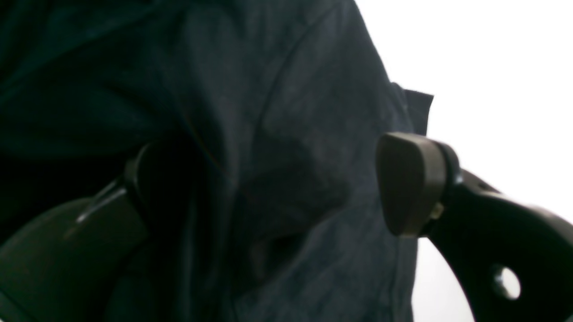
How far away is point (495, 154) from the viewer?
17.2 centimetres
